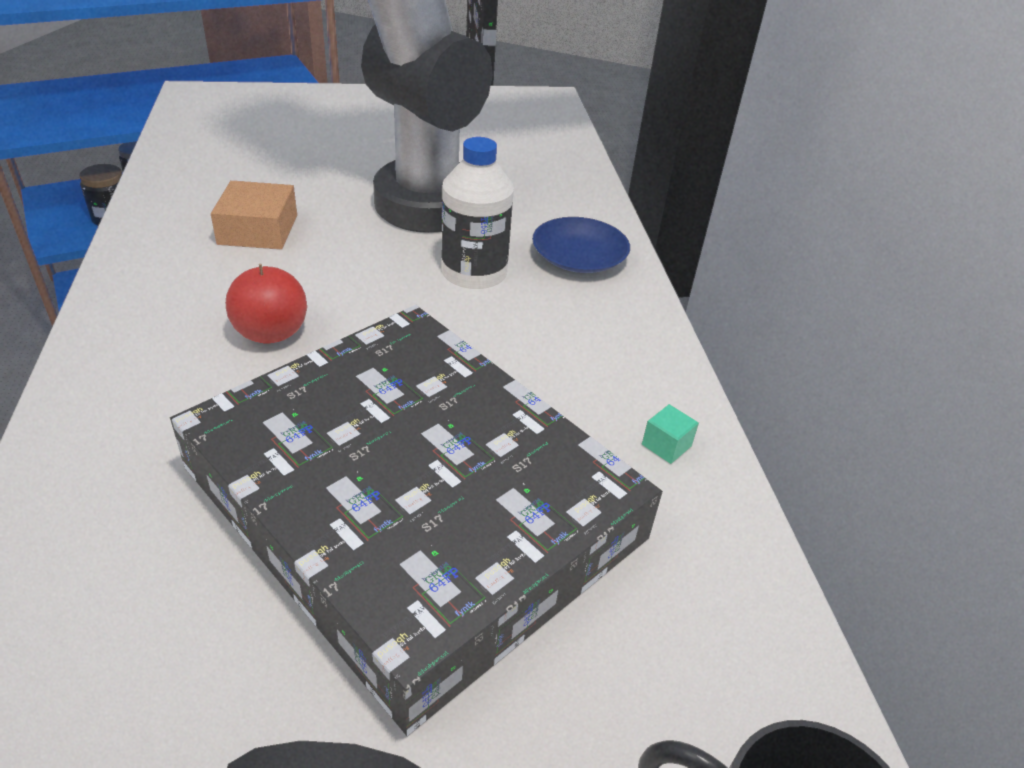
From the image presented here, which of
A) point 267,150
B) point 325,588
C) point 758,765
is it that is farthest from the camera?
point 267,150

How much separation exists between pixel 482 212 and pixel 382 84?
17.6 cm

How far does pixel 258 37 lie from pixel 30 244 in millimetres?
978

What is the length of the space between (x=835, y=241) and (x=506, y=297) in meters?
0.467

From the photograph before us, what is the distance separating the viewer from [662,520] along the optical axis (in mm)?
577

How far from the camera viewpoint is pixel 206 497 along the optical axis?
0.564 metres

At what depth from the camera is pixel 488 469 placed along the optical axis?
532 millimetres

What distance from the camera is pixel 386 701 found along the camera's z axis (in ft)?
1.472

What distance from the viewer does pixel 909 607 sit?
0.875 m

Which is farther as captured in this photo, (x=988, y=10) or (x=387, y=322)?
(x=988, y=10)

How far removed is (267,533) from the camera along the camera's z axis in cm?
48.6

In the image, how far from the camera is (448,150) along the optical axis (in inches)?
32.12

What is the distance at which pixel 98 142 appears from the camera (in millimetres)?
1485

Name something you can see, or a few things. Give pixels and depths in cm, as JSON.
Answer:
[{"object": "bowl", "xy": [581, 244], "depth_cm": 84.1}, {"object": "block", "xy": [669, 433], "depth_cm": 60.4}]

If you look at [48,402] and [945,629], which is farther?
[945,629]

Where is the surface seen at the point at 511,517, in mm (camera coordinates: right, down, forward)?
(0, 83, 504)

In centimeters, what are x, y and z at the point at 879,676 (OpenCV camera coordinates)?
(42.5, 33.8, 93.5)

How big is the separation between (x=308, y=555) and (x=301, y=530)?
19 mm
